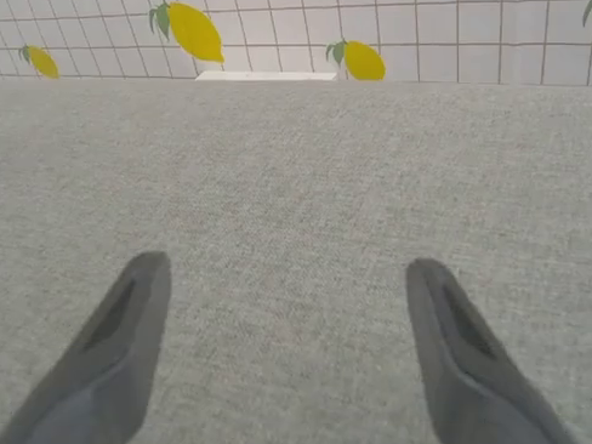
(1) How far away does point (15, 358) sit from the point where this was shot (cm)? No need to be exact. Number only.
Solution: 16
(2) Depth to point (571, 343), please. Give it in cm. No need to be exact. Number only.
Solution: 14
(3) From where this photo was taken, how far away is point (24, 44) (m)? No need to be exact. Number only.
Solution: 1.04
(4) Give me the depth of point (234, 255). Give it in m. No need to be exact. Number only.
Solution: 0.19
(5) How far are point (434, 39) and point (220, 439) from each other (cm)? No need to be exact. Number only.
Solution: 70
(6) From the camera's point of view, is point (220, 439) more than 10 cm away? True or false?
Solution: True.
